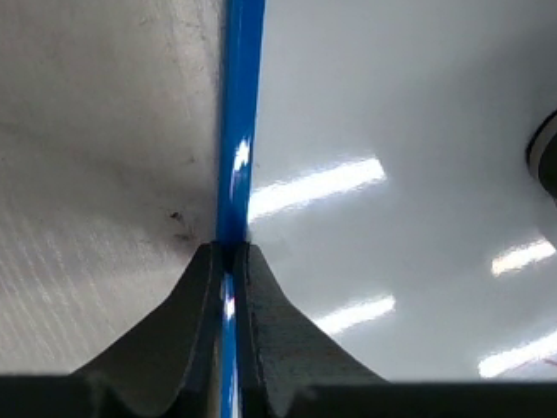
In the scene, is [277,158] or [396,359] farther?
[396,359]

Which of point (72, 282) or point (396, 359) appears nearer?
point (72, 282)

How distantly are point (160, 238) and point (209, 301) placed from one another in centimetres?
4.4

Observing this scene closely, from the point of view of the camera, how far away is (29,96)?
0.12m

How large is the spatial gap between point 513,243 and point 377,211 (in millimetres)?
47

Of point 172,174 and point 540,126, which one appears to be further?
point 540,126

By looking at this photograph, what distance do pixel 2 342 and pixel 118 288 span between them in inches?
1.16

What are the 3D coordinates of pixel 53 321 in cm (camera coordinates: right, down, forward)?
(-5.3, 2.6, 15.4)

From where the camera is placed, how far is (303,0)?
0.12m

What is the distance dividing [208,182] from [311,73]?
3.2cm

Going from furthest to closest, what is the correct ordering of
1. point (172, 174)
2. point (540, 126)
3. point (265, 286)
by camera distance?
point (540, 126)
point (172, 174)
point (265, 286)

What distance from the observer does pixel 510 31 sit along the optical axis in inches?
5.65

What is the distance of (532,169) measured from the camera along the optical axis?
0.17 m

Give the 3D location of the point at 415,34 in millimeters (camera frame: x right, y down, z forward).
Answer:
(27, -35, 137)

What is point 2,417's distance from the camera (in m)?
0.03

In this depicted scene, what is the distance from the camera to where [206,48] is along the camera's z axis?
12.5 cm

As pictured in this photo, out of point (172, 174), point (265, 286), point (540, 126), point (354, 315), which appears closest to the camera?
point (265, 286)

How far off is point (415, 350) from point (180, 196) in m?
0.10

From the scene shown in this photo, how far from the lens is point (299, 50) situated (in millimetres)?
131

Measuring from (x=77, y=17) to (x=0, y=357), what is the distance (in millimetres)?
86

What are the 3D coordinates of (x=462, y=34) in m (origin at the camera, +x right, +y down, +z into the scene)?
(0.037, -0.036, 0.141)

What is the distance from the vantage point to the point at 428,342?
0.668 feet

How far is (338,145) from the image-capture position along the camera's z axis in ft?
0.49
